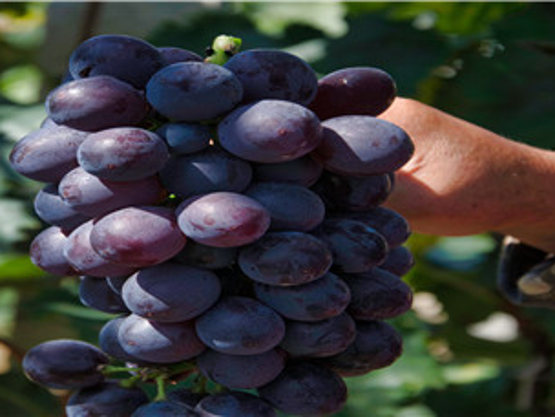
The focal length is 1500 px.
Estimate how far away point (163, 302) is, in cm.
39.8
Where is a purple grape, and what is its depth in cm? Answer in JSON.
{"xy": [271, 132], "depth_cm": 38.6}
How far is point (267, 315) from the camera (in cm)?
40.2
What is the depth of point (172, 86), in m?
0.393
